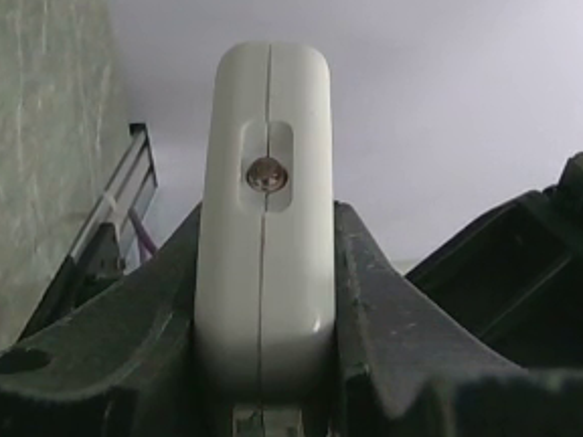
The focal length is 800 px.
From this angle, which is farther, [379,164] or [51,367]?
[379,164]

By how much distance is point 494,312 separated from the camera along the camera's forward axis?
209 millimetres

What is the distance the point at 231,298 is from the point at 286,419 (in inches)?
0.71

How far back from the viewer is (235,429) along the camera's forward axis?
0.10 meters

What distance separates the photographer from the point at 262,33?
779 mm

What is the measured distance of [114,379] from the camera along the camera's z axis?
0.07 m

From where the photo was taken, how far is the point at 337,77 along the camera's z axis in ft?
2.65

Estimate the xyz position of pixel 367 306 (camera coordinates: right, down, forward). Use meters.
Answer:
(0.009, 0.010, 0.095)

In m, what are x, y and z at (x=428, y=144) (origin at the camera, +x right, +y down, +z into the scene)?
(0.147, -0.080, 0.849)

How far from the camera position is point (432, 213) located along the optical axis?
35.10 inches

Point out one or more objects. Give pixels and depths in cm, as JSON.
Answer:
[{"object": "white remote control", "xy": [268, 219], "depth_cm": 9.6}]

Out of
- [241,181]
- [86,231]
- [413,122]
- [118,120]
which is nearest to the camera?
[241,181]

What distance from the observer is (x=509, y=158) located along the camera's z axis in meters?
0.86

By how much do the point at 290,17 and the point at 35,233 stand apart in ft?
1.20

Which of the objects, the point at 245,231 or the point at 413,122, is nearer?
the point at 245,231

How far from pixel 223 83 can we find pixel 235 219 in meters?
0.02

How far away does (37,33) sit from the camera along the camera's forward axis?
0.54 meters
